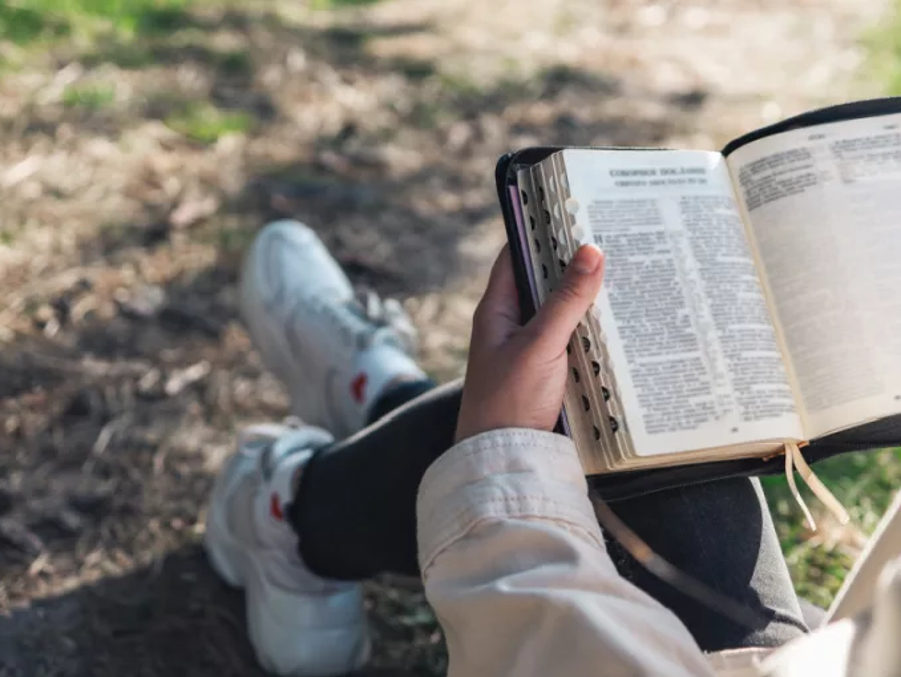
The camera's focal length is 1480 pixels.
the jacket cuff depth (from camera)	695 mm
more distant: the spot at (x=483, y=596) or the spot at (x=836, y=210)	the spot at (x=836, y=210)
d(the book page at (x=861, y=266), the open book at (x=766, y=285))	53 mm
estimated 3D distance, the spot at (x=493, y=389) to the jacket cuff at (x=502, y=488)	57 mm
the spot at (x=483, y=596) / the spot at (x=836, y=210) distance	312 mm
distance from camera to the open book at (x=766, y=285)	832 mm
